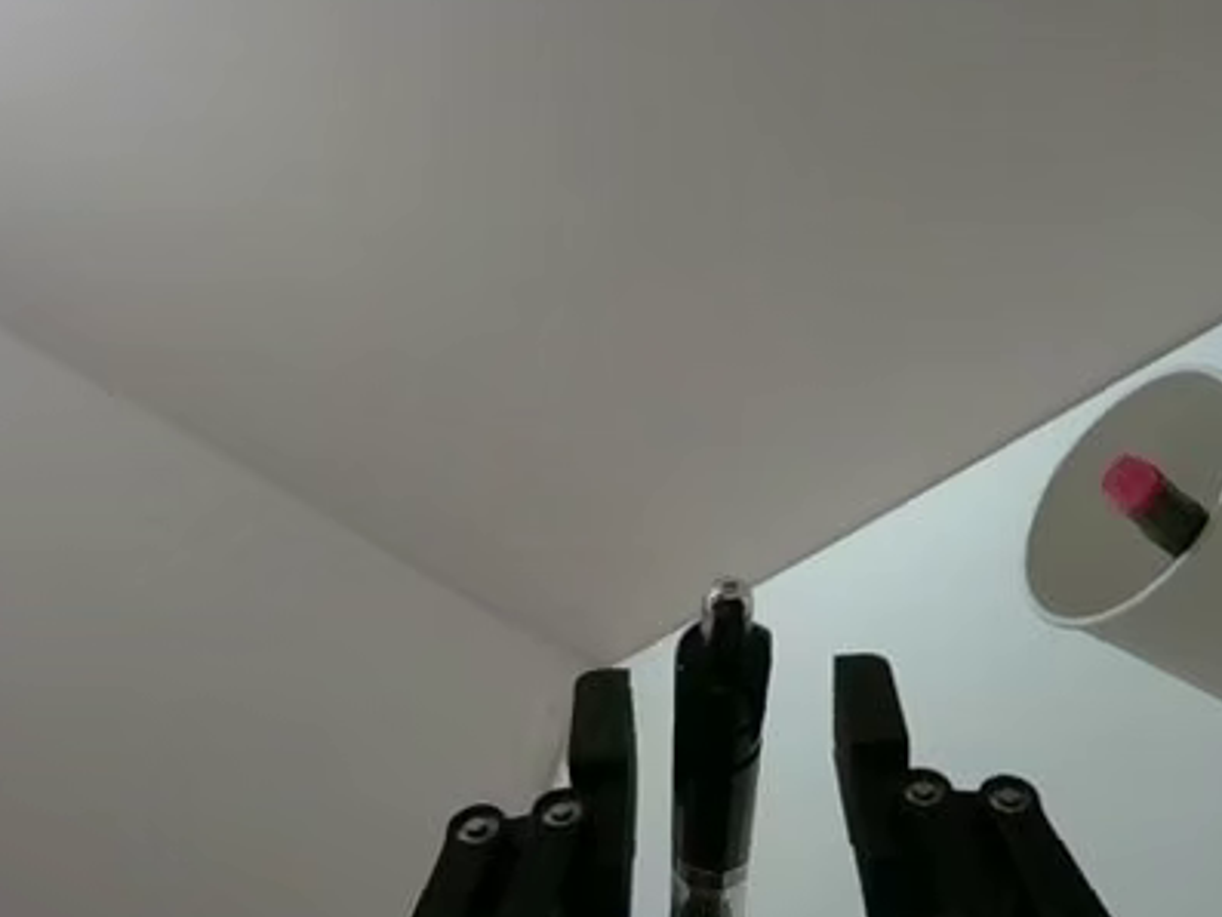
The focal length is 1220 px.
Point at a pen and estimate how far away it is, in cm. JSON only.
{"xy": [718, 780], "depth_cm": 16.2}
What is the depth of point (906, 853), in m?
0.153
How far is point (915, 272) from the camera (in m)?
0.612
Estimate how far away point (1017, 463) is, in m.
0.648
